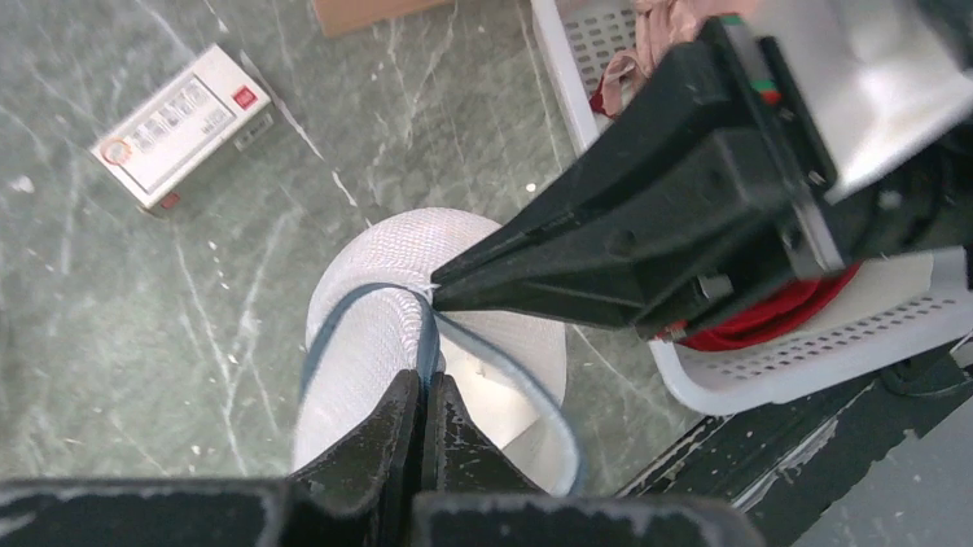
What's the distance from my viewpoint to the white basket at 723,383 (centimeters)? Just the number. 33.6
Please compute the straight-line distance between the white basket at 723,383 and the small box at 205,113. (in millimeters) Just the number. 375
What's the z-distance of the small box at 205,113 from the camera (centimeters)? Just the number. 37.2
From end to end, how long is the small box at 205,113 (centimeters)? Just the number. 11.1
